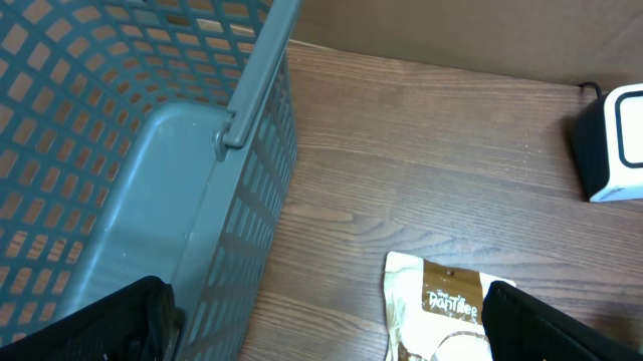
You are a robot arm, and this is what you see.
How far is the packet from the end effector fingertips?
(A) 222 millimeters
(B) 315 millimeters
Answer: B
